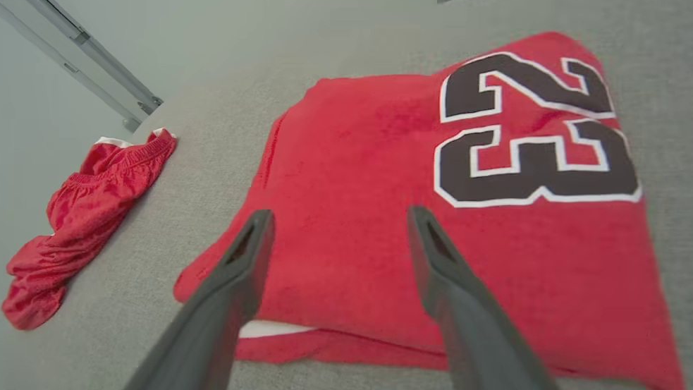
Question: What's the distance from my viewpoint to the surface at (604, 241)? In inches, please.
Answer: Approx. 4.9 in

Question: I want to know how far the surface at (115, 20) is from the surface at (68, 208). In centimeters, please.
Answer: Approx. 77.2 cm

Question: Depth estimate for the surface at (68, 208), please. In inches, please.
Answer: Approx. 16.4 in

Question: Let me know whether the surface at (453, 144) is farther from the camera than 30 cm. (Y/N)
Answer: N

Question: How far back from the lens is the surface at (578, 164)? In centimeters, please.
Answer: Approx. 13.9 cm

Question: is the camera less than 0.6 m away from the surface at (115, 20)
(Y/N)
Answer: N

